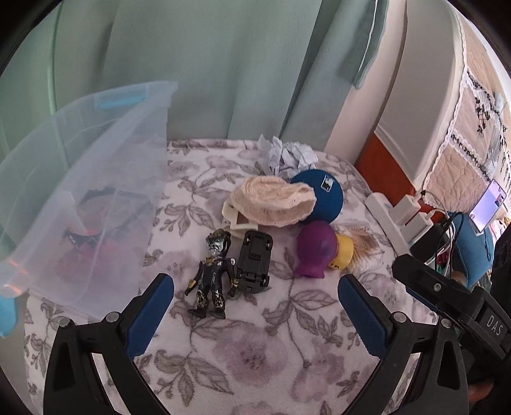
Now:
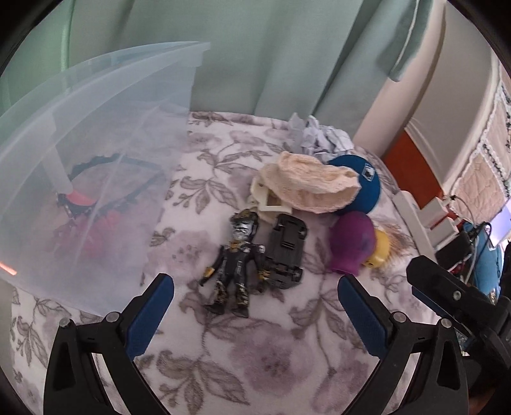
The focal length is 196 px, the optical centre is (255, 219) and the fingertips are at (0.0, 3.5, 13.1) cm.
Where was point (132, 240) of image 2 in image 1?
[128, 262]
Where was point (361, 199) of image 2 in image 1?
[322, 209]
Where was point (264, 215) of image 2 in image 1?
[236, 233]
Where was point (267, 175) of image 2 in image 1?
[235, 198]
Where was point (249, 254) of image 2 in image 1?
[222, 267]
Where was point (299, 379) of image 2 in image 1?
[275, 371]
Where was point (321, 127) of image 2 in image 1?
[287, 145]
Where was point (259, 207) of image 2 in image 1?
[230, 226]
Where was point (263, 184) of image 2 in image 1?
[233, 206]
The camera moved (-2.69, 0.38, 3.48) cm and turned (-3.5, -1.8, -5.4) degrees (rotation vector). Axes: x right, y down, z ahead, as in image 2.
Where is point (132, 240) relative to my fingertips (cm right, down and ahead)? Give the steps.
Match in image 1: (128, 262)
Lens distortion: too large to triangulate
Estimated depth ~ 13.1 cm
Right of the camera ~ -9.7 cm
Down from the camera ~ 1.7 cm
From the fingertips = (right, down, depth) - fingertips = (-9.7, 1.7, 13.1) - (0.0, 3.5, 13.1) = (-9.7, -1.8, 0.0) cm
Between the fingers? no
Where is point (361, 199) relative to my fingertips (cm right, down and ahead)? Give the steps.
Match in image 1: (322, 209)
Lens distortion: too large to triangulate
Estimated depth ~ 19.7 cm
Right of the camera ~ 11.8 cm
Down from the camera ~ -2.2 cm
From the fingertips = (right, down, depth) - fingertips = (11.8, -2.2, 19.7) - (0.0, 3.5, 13.1) = (11.8, -5.7, 6.6) cm
Between the fingers? no
